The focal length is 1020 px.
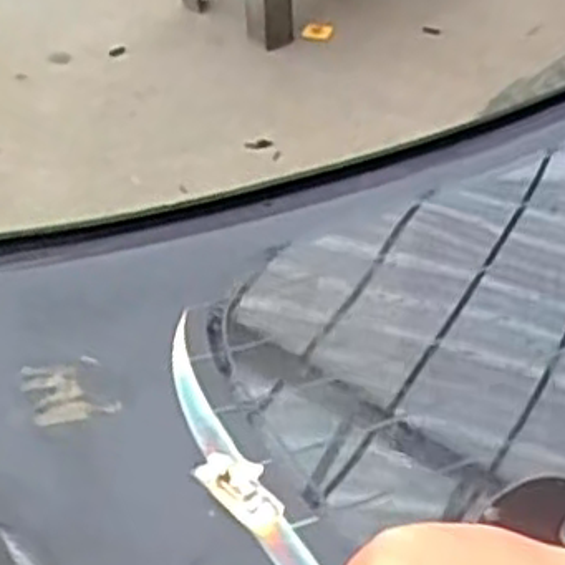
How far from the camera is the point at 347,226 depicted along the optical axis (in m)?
0.47

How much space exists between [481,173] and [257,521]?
25.2 cm

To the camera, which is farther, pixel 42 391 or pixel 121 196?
pixel 121 196

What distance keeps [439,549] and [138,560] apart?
0.11 meters

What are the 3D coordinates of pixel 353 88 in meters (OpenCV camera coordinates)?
(0.071, -0.192, 1.000)

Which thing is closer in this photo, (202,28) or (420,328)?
(420,328)

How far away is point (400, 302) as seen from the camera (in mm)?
431

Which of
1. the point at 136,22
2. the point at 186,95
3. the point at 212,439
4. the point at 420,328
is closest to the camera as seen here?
the point at 212,439

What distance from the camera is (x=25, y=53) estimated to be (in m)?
1.06

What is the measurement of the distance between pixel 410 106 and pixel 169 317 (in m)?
0.64

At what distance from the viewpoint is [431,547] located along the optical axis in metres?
0.23

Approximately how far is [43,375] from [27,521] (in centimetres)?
6.6

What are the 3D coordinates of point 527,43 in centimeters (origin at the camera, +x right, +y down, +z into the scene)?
(27.0, -26.3, 110.2)

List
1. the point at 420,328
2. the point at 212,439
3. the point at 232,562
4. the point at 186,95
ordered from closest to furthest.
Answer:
the point at 232,562, the point at 212,439, the point at 420,328, the point at 186,95

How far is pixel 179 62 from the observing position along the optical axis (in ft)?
3.46

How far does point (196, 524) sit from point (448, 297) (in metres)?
0.17

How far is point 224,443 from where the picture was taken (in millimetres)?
351

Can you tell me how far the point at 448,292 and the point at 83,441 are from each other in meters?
0.18

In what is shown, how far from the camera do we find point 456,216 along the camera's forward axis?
0.50 m

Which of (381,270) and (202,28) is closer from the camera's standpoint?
(381,270)

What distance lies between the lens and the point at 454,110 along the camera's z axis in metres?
1.00

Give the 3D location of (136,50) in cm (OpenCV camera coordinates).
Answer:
(-15.5, -24.6, 107.6)

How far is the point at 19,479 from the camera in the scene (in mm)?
324
